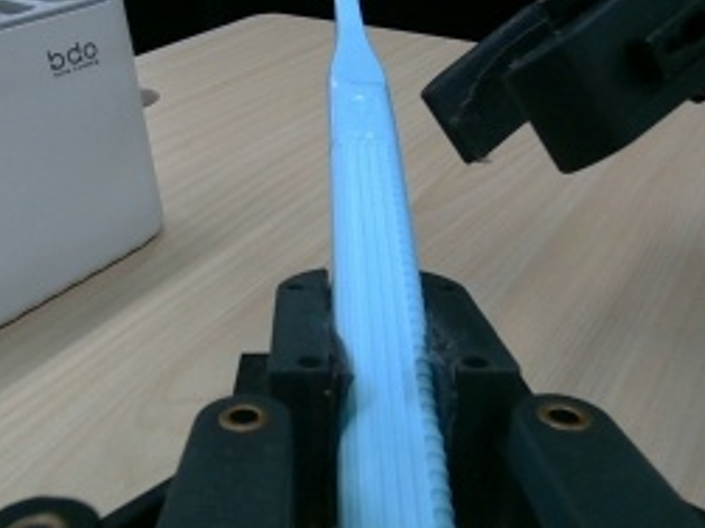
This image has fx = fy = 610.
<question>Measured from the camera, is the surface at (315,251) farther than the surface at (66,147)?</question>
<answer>yes</answer>
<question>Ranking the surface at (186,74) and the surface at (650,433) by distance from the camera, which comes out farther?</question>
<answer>surface at (186,74)</answer>
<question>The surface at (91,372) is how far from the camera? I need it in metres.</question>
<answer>0.217</answer>
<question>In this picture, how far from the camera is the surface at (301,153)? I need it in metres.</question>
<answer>0.358</answer>
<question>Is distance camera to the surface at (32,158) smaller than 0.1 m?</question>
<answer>no</answer>
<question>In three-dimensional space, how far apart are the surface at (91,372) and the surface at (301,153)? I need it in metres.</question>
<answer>0.187</answer>
